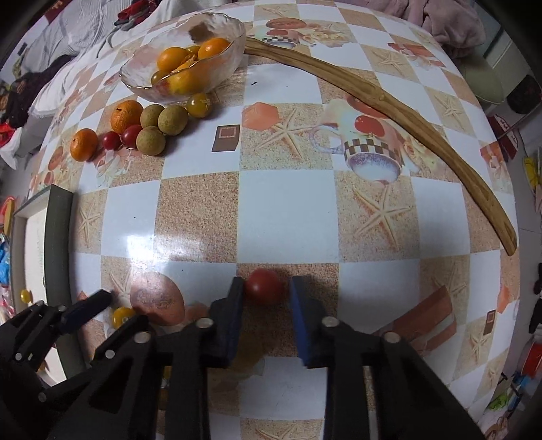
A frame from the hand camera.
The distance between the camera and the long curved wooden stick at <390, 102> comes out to 0.131 m.
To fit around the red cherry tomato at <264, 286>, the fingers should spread 0.022 m.
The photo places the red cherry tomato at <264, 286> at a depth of 0.111 m.
